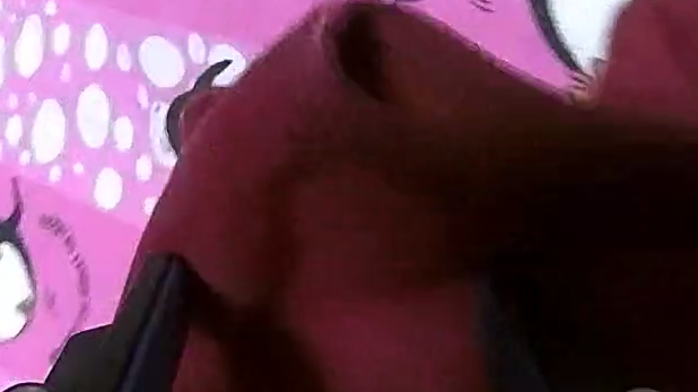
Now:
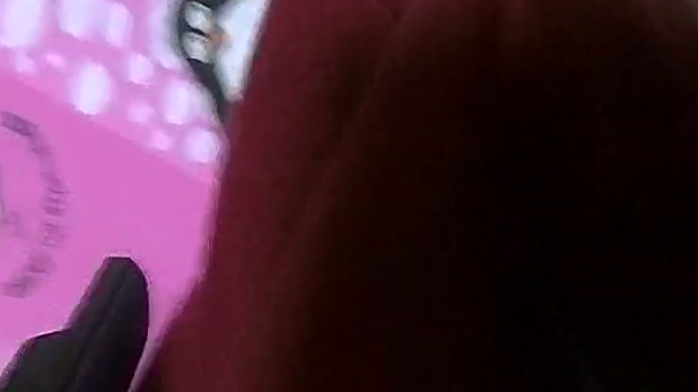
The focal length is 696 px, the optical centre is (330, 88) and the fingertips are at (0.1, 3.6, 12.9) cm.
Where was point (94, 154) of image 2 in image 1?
[113, 241]
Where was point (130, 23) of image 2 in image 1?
[134, 132]
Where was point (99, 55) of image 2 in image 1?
[112, 161]
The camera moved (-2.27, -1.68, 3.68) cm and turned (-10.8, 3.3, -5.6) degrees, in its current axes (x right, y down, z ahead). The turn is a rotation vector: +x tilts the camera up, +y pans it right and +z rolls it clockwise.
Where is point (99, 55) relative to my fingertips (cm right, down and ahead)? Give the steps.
Match in image 1: (112, 161)
Lens distortion: small
Without the rotation = (112, 161) rotated by (10.8, -3.3, 5.6) degrees = (67, 6)
Disparity in y = 6 − 55 = -49 px
Pixels from centre = 6 − 88 = -82 px
Depth = (focal length × move down − pixels from centre × move ahead) / disparity = (696 × (-1.68) − (-82) × 3.68) / (-49) = (-1169.28 − (-301.76)) / (-49) = -867.52 / (-49) = 17.7 cm
Right of the camera ≈ -6.1 cm
Down from the camera ≈ -0.9 cm
From the fingertips = (right, down, depth) − fingertips = (-6.1, -0.9, 17.7) − (0.1, 3.6, 12.9) = (-6.2, -4.5, 4.8) cm
Between the fingers? no
